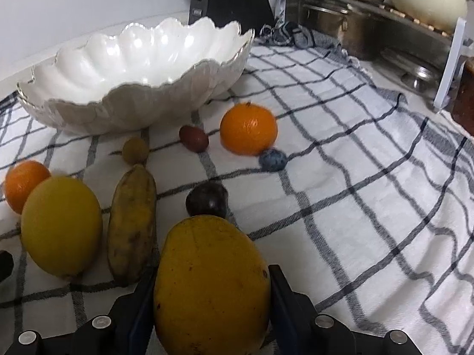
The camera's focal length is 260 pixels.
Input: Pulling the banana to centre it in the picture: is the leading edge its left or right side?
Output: right
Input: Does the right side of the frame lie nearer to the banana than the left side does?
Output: no
